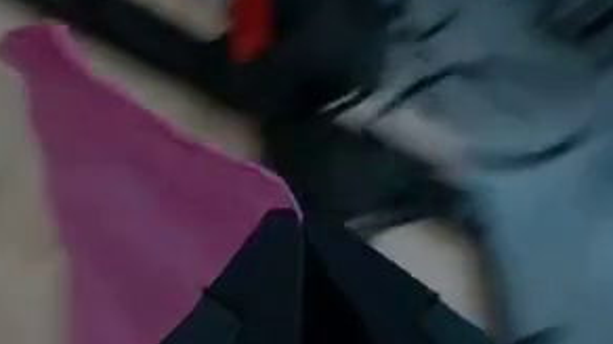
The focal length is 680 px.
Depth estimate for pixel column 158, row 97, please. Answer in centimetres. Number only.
65
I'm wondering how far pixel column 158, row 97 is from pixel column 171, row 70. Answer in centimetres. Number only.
4
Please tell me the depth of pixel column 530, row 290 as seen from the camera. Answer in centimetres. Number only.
256
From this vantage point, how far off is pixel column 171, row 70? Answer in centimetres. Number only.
67
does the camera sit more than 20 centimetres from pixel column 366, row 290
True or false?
False.
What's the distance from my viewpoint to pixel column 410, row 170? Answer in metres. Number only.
0.85
